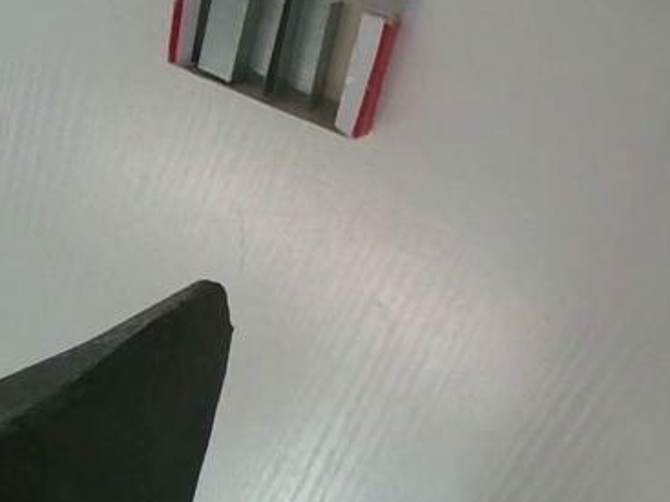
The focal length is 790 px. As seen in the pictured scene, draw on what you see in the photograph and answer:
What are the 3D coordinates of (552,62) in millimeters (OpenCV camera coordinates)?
(60, -52, 209)

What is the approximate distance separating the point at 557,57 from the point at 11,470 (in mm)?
171

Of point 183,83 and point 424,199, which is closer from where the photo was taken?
point 424,199

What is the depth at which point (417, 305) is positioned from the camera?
25.5 centimetres

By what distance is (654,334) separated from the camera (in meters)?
0.223

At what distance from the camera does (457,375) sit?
0.258m

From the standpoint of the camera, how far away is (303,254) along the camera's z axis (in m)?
0.268

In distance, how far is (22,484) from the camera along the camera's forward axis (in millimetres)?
88

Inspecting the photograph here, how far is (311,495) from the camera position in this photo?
30.5 cm

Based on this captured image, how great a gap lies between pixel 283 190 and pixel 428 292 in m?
0.058

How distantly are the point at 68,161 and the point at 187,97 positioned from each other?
0.059 metres

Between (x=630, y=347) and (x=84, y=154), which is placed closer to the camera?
(x=630, y=347)

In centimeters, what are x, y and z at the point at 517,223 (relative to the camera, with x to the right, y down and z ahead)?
(5.5, -0.8, 23.0)

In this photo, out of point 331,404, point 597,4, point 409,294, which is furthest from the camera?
point 331,404

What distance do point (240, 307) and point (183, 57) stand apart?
0.290ft

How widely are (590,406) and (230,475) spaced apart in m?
0.147

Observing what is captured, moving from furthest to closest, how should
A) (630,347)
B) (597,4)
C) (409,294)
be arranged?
(409,294), (630,347), (597,4)

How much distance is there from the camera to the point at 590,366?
23.6 centimetres

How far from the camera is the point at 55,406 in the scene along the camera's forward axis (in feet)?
0.312

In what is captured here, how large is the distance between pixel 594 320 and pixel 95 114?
0.597ft

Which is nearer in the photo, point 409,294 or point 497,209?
point 497,209

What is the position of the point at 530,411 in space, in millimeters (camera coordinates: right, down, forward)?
(64, 52, 251)

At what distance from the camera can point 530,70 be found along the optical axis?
0.696 feet
